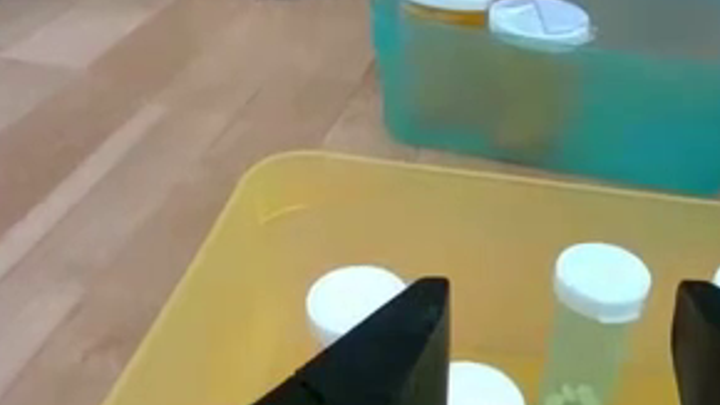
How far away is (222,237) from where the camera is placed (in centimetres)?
24.1

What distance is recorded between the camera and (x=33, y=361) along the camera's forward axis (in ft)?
0.937

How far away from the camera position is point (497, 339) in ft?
0.925

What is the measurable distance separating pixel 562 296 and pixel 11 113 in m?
0.305

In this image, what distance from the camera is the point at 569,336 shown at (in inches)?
8.84

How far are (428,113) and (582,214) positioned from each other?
14.7 centimetres

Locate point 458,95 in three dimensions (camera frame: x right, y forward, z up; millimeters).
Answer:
(46, 371, 50)

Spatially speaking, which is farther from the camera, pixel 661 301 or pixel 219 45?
pixel 219 45

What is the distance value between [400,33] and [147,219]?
0.438ft

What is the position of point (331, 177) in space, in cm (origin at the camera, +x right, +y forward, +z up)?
(-0.8, 26.3, 0.8)

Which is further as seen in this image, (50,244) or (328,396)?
(50,244)

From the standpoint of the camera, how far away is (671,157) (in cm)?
35.8

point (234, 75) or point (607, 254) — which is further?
point (234, 75)

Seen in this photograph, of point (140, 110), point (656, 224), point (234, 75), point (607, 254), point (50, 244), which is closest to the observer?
point (607, 254)

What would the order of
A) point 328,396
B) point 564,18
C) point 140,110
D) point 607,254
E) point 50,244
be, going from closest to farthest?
point 328,396
point 607,254
point 50,244
point 564,18
point 140,110

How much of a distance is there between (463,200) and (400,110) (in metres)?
0.140

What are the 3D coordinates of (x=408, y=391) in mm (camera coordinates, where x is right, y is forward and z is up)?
(5, 78, -18)

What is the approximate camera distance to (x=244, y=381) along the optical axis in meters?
0.260

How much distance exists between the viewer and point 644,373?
0.893 feet

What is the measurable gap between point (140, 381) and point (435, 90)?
0.720ft

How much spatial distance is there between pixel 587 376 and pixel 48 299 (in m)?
0.195

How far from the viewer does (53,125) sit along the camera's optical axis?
1.342ft

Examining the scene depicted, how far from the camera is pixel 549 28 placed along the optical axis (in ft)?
1.155
